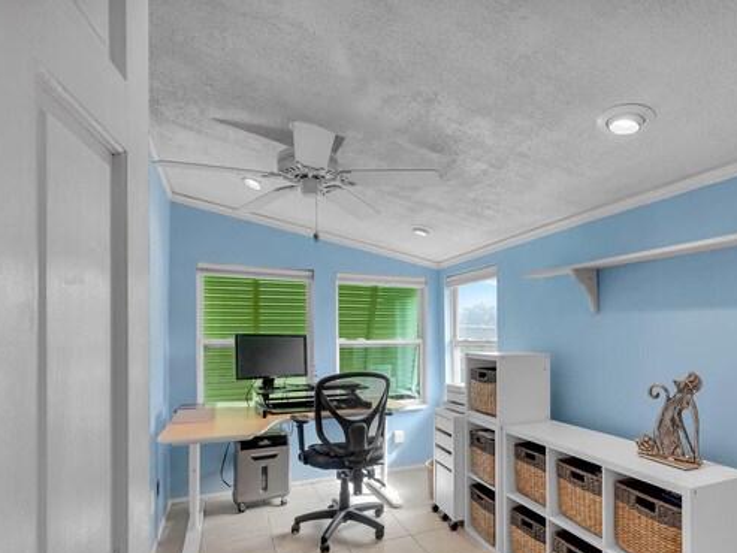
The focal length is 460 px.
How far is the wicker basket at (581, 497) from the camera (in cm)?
228.3
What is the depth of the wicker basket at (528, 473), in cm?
264.1
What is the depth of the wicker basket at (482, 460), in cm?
298.6
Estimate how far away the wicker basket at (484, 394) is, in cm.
301.0
